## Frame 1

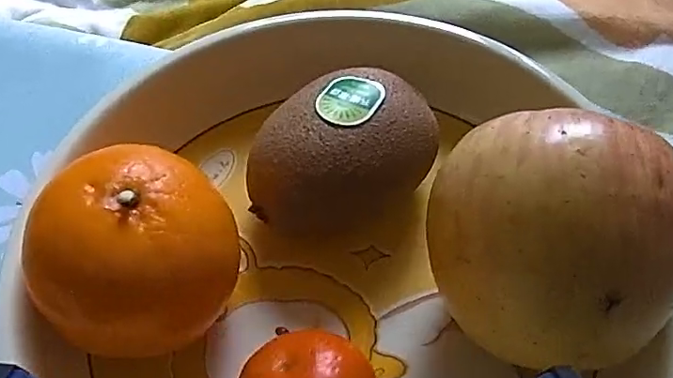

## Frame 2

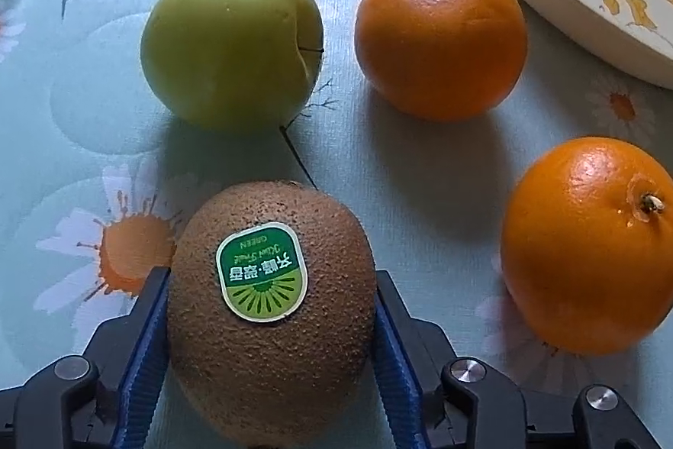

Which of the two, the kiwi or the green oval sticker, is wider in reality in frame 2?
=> kiwi
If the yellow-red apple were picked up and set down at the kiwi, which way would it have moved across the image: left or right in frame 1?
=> left
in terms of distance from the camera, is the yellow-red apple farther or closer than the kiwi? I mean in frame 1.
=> closer
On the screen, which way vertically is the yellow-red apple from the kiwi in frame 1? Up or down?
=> down
